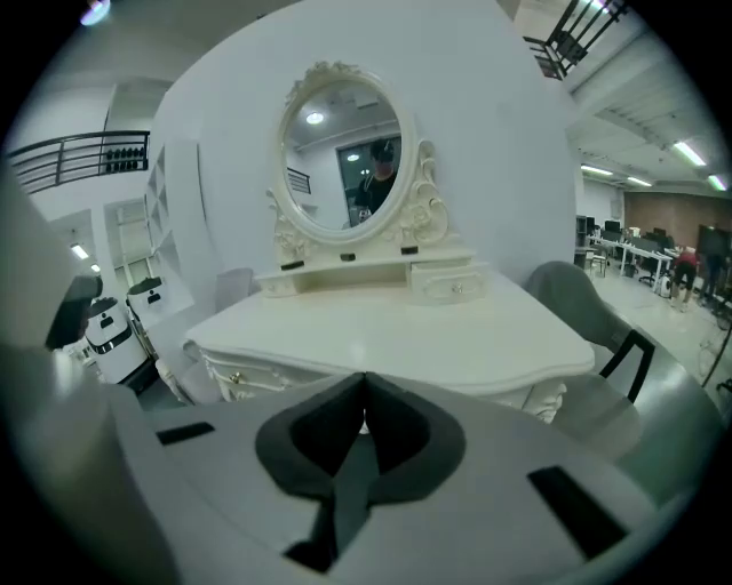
is pixel (512, 214) nearer to camera compared to pixel (437, 351) No
Pixel (287, 182) is how far from the camera, in cm? Leave out the unit. 58.5
What's the camera's distance to pixel (321, 357), in cm? Leave out the unit. 25.8
